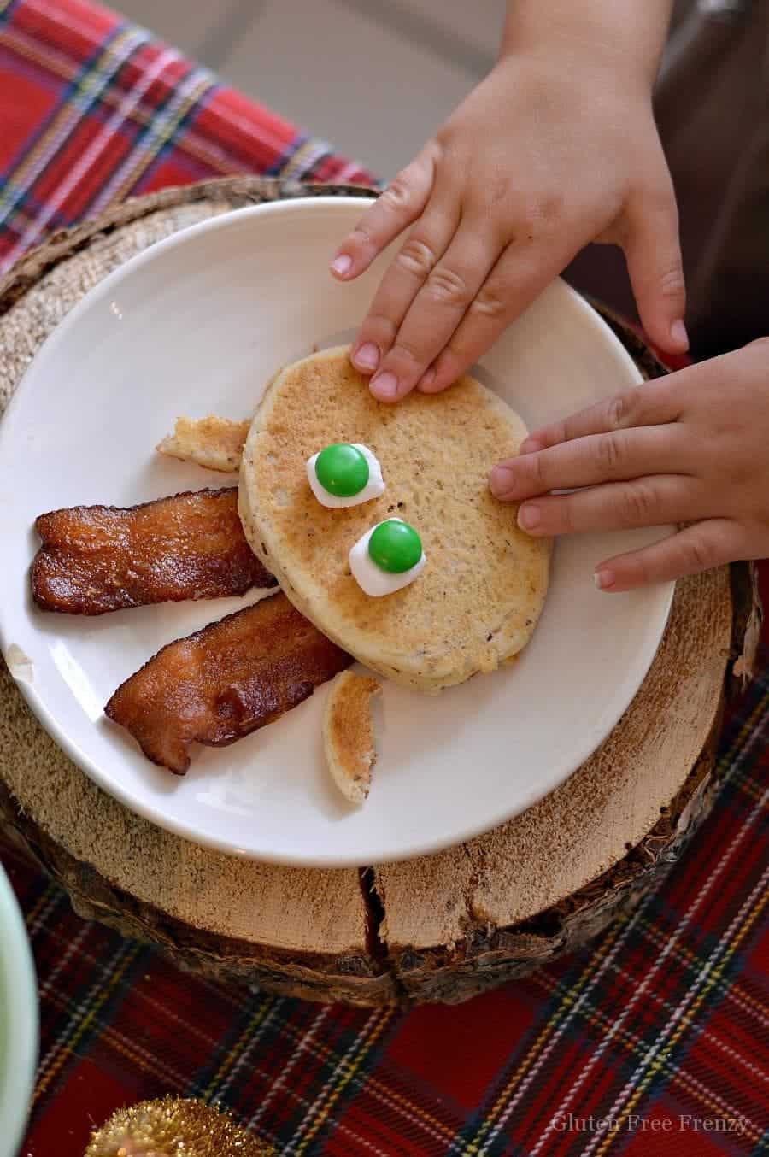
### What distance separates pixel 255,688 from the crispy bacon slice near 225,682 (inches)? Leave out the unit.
0.3

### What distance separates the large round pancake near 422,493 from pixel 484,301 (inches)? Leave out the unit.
2.2

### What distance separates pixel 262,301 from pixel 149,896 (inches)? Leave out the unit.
6.5

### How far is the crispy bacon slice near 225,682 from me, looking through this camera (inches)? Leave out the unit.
16.5

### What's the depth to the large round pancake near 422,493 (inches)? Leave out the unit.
16.8

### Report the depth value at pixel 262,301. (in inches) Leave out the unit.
17.8

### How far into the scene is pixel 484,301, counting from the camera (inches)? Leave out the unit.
17.1

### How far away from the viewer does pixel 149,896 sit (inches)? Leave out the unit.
16.5

